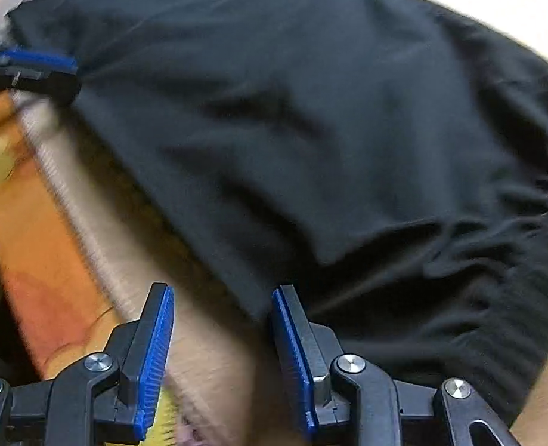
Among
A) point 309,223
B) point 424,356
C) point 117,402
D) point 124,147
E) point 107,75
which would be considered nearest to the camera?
point 117,402

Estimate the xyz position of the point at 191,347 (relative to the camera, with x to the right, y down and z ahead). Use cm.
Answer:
(-3.0, 4.8, 13.3)

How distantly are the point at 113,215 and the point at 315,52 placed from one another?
131mm

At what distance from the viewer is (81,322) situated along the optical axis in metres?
0.139

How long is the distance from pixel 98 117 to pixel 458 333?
198mm

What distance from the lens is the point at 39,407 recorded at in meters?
0.059

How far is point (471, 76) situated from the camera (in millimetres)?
160

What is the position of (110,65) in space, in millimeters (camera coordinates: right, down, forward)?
(-101, -98, 198)

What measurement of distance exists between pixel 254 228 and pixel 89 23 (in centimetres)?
22.0

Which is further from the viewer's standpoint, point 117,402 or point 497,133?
point 497,133

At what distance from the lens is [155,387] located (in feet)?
0.256

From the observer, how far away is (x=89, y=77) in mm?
197

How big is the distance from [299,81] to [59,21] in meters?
0.232

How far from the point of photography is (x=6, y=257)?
0.155 meters

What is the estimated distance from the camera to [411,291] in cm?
12.0

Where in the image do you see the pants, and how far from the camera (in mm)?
(319, 94), 161 mm

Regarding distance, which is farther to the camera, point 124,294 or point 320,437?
point 124,294

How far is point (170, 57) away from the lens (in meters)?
0.191
